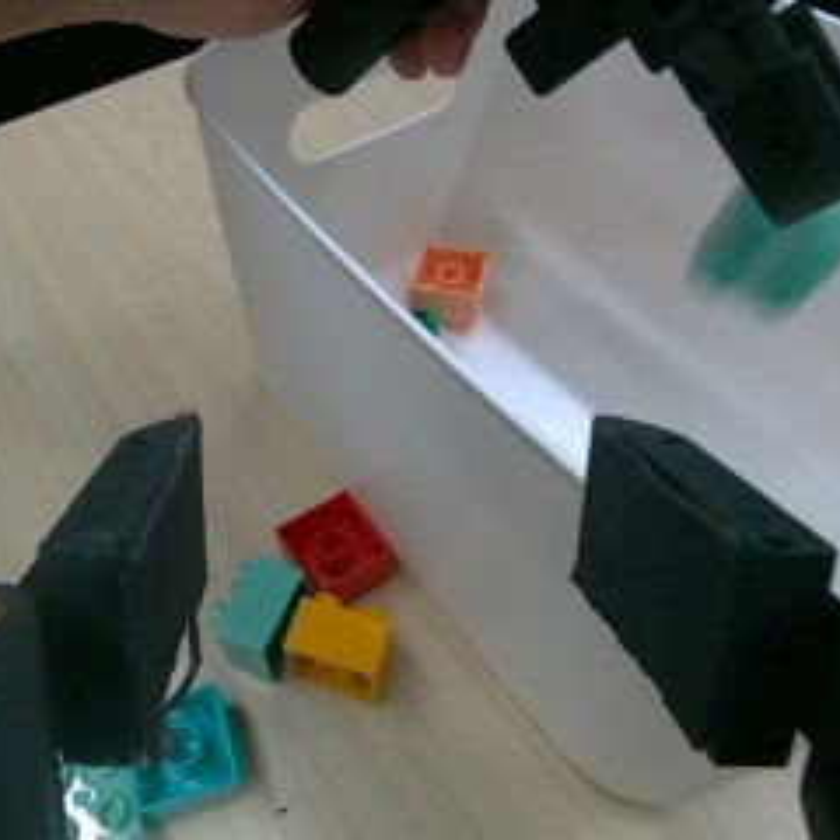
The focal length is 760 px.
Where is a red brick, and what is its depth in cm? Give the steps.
Pixel: (337, 544)
Edge pixels: (311, 508), (365, 590)
Span in pixels = √((365 − 311)² + (590 − 508)²) = 98 px
Real span ≈ 3.6 cm
Distance from the camera = focal length × real span / span in pixels = 760 × 3.6 / 98 = 27.9 cm
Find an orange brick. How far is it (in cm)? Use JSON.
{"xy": [449, 281], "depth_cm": 34.5}
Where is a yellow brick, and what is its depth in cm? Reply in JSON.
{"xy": [341, 642], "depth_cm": 24.5}
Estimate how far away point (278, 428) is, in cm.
33.7
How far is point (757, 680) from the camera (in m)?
0.07
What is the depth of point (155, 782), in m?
0.24
